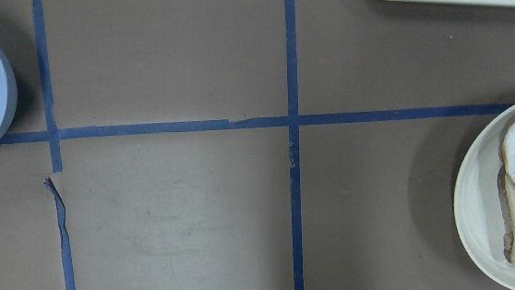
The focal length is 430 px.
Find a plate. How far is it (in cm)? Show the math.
Location: (477, 207)
Opposite edges: (494, 119), (494, 280)
Size in the image = 280 - 119 = 161 px
Actual size ≈ 15.6 cm
Distance = focal length · actual size / size in the image = 430 · 15.6 / 161 = 41.7 cm
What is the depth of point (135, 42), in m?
0.413
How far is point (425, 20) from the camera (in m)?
0.409
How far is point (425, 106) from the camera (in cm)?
42.2
